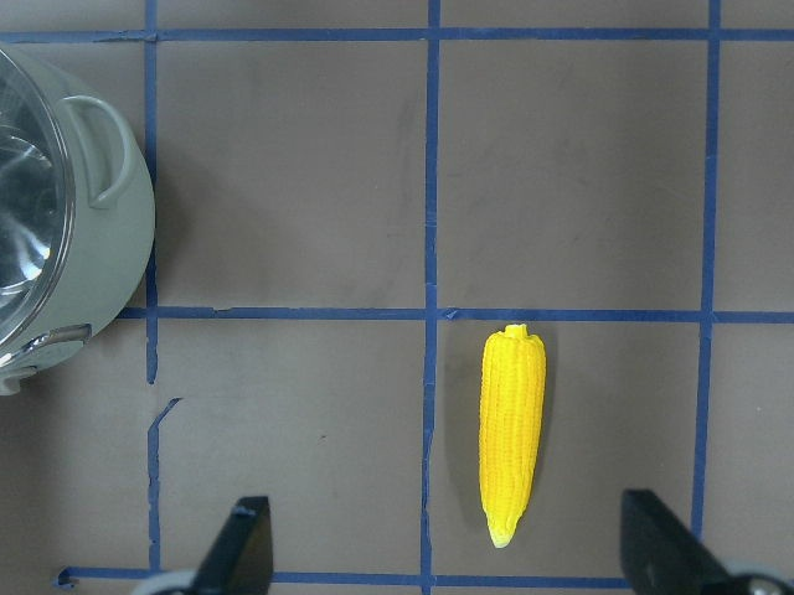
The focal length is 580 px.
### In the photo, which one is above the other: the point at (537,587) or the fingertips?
the fingertips

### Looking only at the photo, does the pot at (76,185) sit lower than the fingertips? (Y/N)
N

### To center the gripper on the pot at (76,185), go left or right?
left

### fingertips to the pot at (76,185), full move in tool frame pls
left by 22.0 centimetres, then up by 10.9 centimetres, then forward by 21.6 centimetres

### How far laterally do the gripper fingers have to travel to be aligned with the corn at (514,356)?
right by 7.6 centimetres

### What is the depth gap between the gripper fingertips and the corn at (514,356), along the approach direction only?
29.7 centimetres

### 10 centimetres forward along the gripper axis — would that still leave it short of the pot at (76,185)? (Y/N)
Y

